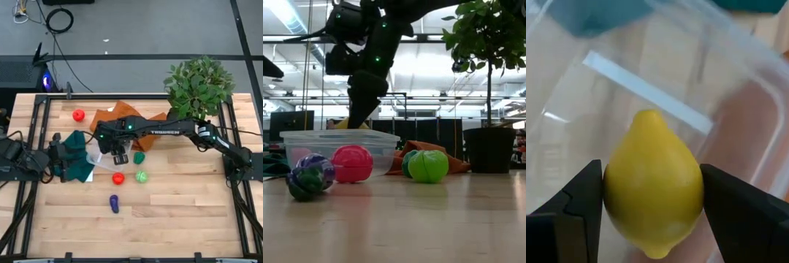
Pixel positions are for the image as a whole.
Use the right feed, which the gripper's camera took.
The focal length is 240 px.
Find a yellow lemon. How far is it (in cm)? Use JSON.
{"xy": [653, 185], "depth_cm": 8.6}
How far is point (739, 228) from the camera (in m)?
0.071
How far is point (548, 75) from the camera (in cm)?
17.6
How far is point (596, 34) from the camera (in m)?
0.181
